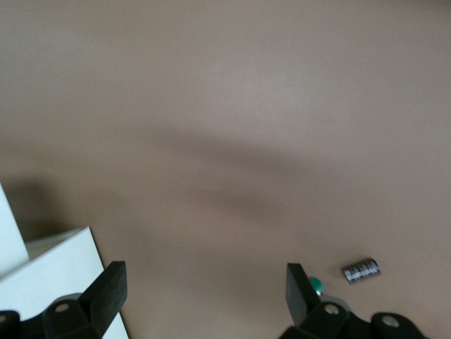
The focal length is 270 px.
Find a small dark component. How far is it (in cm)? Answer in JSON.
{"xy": [361, 270], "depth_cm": 50.8}
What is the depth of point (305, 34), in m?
0.462
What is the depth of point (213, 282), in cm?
57.2
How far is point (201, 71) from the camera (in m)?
0.494
